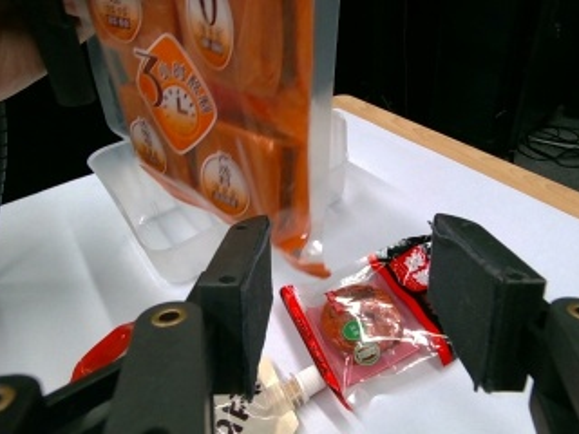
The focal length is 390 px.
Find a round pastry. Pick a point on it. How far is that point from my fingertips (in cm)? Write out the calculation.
Where the fingertips would meet: pixel (348, 239), depth: about 11.2 cm
Round pastry: pixel (362, 328), depth: about 28.6 cm
Ahead = object depth - fingertip depth = 28.6 - 11.2 = 17.4 cm
Right of the fingertips: about 2.4 cm
Down from the fingertips: about 7.5 cm
Straight-line distance = sqrt(ahead^2 + right^2 + down^2) = sqrt(17.4^2 + 2.4^2 + 7.5^2) = 19.1 cm
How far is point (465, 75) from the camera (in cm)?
155.7
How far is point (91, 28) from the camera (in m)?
0.232
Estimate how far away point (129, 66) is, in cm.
21.3
